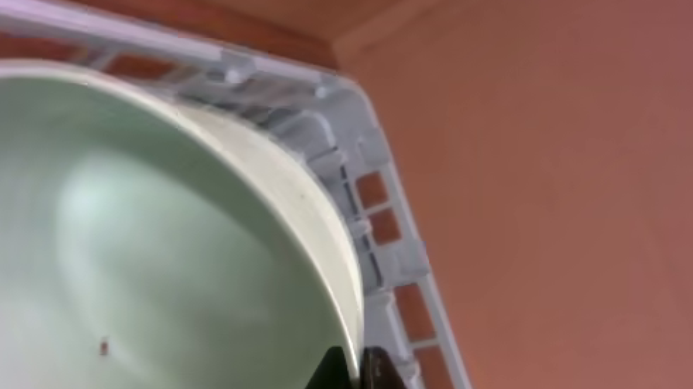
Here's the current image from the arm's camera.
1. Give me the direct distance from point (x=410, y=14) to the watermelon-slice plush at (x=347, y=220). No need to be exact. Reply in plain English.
No watermelon-slice plush in view, so I can't say.
